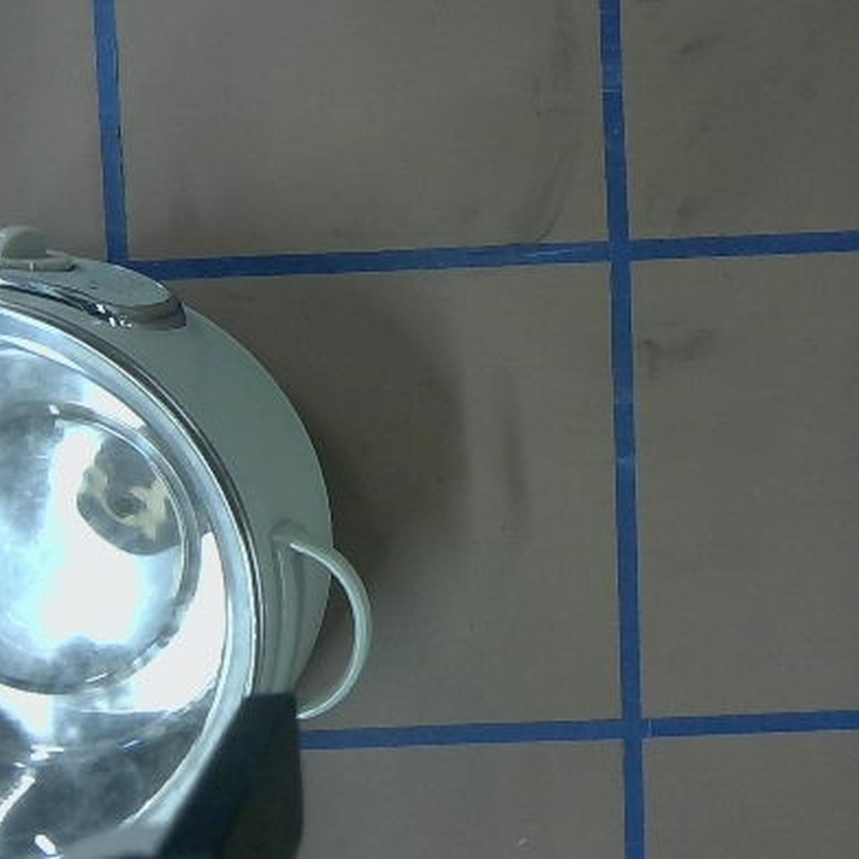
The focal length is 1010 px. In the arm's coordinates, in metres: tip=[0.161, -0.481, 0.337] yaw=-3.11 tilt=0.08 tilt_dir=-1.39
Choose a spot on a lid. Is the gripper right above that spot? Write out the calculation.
Lid: pixel (40, 634)
Going straight down, the gripper lands at: (561, 444)
Offset right in the image ≈ -0.224 m
Offset up in the image ≈ -0.069 m
Image right, in the arm's axes = (cos(yaw), sin(yaw)) = (cos(-3.11), sin(-3.11)) = (-1.000, -0.032)
Image up, in the arm's axes = (-sin(yaw), cos(yaw)) = (0.032, -1.000)
Move = offset right × image right + offset up × image up = -0.224 × (-1.000, -0.032) + (-0.069) × (0.032, -1.000) = (0.222, 0.076) m
New position = tip + move = (0.161, -0.481) + (0.222, 0.076) = (0.383, -0.405) m
Length of the move = √(0.222² + 0.076²) = 0.235 m
Lined up (within 0.02 m)? 0.235 ≥ 0.02, so no
